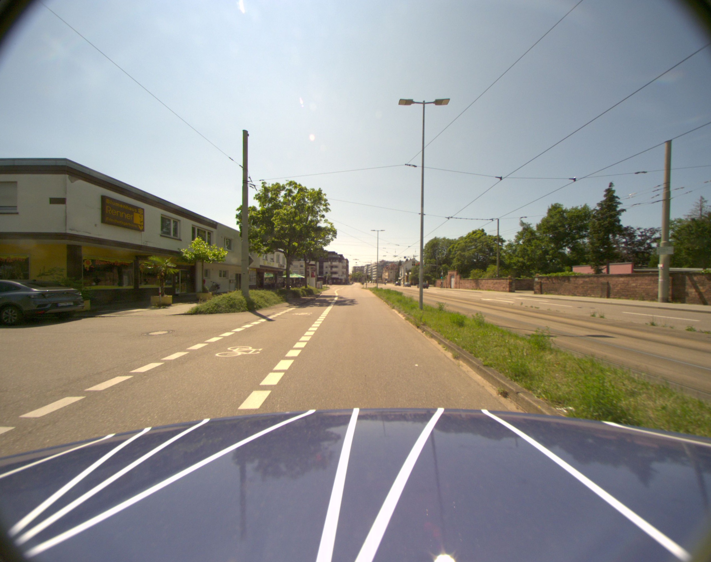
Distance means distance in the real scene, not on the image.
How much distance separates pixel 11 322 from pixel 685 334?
22.3 metres

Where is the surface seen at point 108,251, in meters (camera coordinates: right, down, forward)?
(-15.23, -1.99, 15.29)

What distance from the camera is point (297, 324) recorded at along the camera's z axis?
32.5 ft

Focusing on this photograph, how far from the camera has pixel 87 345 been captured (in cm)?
660

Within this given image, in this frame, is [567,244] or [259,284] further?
[567,244]

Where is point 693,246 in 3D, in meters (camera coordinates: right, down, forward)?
(38.99, -4.37, 28.92)

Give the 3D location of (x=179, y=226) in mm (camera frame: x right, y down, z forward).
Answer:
(-13214, -4252, 18625)

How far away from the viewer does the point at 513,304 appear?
58.0 ft

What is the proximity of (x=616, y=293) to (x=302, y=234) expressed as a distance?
2511 cm

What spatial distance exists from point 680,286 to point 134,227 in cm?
3362

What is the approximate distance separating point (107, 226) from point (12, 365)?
11202 millimetres

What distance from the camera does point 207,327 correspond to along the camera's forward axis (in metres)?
9.27

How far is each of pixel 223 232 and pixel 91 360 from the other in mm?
21366

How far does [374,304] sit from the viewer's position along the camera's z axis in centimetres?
1688

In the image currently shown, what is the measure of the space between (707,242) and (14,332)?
52313 millimetres

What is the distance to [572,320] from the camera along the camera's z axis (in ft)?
35.5

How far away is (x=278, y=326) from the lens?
9.54 meters

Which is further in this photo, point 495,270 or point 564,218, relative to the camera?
point 564,218

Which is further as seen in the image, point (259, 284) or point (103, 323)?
point (259, 284)

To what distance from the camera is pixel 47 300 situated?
8899mm

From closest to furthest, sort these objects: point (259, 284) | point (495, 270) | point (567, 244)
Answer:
point (259, 284) < point (495, 270) < point (567, 244)

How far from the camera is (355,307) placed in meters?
16.1

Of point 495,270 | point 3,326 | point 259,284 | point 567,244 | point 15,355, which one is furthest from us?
point 567,244
